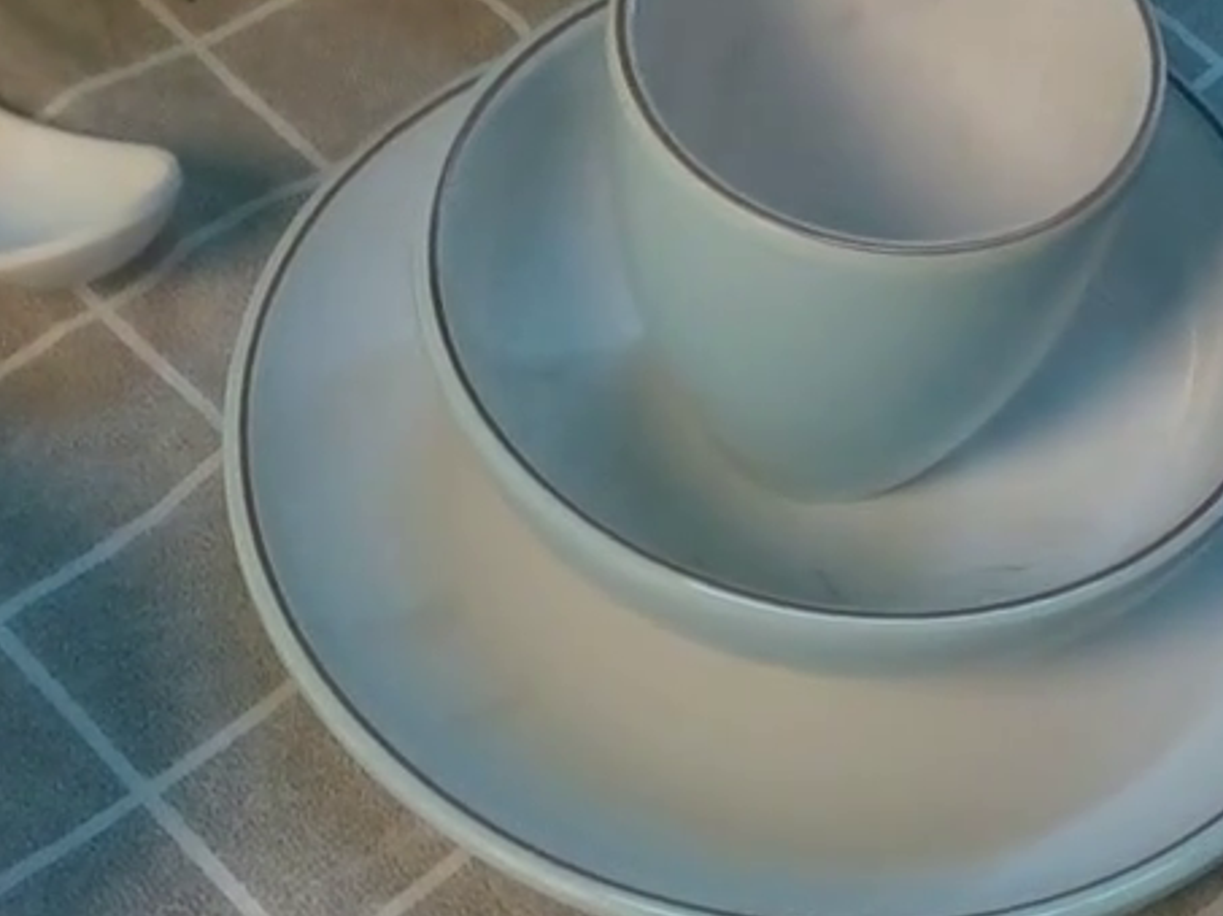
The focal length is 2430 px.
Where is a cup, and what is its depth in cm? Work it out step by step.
Position in the image: (889, 63)
Edge pixels: (614, 171), (1135, 171)
Apparent size = 1135 - 614 = 521 px
Physical size ≈ 6.7 cm
Distance = focal length * physical size / apparent size = 2430 * 6.7 / 521 = 31.2 cm
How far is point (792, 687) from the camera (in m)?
0.363
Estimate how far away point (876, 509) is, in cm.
37.4
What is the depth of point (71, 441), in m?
0.384
